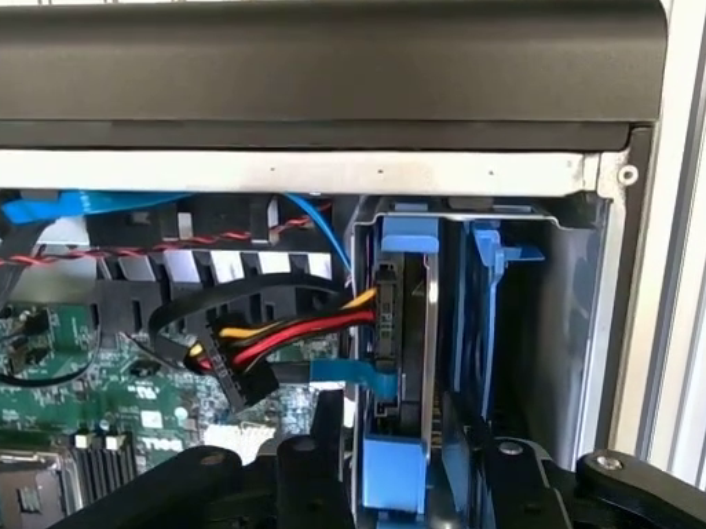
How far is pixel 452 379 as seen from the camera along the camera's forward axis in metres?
0.212

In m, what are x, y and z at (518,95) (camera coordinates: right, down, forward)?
(0.040, -0.041, 0.131)

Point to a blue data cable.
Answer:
(346, 376)

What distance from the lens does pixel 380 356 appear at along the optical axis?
0.164 metres

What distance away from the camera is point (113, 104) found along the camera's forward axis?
14.2 centimetres

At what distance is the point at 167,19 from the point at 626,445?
354 mm

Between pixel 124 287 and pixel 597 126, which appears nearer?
pixel 597 126

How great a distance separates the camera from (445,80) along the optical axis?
13.2 centimetres

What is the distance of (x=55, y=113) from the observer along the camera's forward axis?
0.144 m

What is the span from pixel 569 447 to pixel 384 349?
0.235 ft

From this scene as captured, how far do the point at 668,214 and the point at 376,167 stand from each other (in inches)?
9.25

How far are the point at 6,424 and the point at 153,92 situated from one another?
0.330 metres

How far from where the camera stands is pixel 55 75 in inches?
5.57

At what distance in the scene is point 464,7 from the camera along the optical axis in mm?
132

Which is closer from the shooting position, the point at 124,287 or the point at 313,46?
the point at 313,46

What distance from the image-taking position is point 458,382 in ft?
0.700

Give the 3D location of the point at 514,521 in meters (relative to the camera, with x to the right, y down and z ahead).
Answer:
(0.025, 0.039, 0.082)

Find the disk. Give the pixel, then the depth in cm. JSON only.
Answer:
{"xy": [397, 376], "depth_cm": 17.4}

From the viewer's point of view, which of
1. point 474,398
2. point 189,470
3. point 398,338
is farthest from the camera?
point 474,398
